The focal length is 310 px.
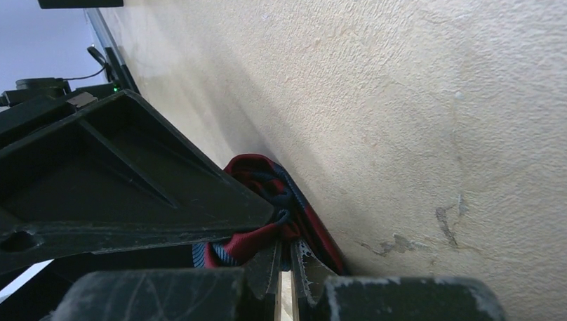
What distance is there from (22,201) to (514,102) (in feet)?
0.472

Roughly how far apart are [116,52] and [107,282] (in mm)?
551

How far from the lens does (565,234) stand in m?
0.060

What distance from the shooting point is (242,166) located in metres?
0.153

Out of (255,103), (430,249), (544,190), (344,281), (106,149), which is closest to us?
(344,281)

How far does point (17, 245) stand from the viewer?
3.58 inches

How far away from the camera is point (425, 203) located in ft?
0.283

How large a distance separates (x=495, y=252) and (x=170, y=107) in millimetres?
297

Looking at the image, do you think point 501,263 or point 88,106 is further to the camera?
point 88,106

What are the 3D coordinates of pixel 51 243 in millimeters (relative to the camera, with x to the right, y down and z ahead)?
(-71, 25, 94)

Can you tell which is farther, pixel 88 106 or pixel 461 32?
pixel 88 106

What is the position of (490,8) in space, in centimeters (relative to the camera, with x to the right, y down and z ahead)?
(4.1, -3.1, 5.9)

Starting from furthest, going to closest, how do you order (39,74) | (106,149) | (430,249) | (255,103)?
1. (39,74)
2. (255,103)
3. (106,149)
4. (430,249)

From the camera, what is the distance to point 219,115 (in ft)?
0.663

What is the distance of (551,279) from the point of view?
0.211 ft

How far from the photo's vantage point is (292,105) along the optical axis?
128 mm

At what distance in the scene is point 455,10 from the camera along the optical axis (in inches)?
2.56

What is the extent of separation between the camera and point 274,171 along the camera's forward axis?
0.489 feet

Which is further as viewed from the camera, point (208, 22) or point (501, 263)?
point (208, 22)

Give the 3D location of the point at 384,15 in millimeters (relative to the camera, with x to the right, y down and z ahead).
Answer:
(27, -39, 80)

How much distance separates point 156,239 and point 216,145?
4.90 inches

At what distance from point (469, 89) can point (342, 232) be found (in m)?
0.076
